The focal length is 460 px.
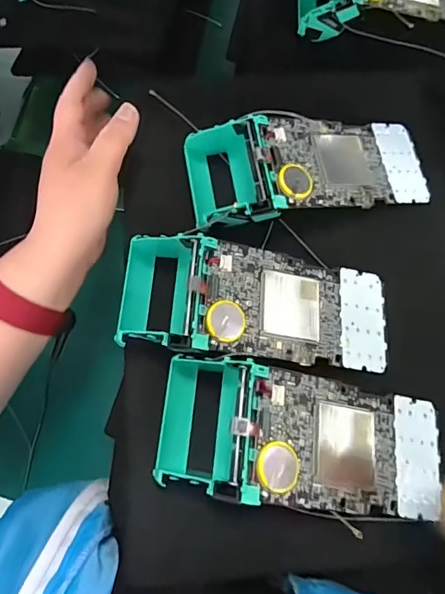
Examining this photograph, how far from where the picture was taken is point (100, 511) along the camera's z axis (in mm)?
305

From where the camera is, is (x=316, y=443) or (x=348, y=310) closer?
(x=316, y=443)

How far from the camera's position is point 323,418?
280mm

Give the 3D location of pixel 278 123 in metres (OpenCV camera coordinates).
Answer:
(0.039, -0.122, 0.310)

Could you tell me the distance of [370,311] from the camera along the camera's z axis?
1.064 ft

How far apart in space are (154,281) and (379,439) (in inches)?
6.71

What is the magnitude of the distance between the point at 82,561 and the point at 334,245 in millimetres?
245

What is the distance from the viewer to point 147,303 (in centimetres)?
31.2

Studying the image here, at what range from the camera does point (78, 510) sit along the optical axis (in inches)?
11.82

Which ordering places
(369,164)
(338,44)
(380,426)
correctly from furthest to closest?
(338,44)
(369,164)
(380,426)

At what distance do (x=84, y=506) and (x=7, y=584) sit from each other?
0.185 ft

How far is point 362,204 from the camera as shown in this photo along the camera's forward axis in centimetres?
32.3

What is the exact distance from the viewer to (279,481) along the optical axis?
25.8 centimetres

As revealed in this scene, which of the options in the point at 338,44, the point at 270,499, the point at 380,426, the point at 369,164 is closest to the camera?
the point at 270,499

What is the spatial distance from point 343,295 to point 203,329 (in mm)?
104

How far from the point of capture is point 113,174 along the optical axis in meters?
0.289

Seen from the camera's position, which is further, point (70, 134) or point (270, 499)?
point (70, 134)

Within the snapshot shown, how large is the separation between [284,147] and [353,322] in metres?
0.126

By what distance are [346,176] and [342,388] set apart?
143 millimetres

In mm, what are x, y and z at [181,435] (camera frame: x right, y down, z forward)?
(-26, 82, 291)

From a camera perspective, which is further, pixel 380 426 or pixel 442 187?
pixel 442 187

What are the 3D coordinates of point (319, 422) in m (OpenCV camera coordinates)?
(0.054, 0.069, 0.278)

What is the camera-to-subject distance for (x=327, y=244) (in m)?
0.331
